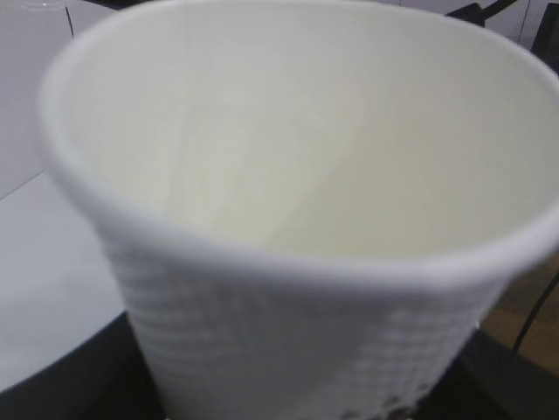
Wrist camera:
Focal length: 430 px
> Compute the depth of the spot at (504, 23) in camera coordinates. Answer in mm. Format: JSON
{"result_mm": 1273}
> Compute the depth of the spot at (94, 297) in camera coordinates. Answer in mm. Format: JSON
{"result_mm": 429}
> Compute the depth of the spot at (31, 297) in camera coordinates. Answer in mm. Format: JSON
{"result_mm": 427}
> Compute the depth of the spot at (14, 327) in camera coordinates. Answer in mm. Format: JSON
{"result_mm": 396}
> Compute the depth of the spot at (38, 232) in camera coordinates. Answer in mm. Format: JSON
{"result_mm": 515}
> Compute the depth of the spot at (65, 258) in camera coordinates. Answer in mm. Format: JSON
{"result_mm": 475}
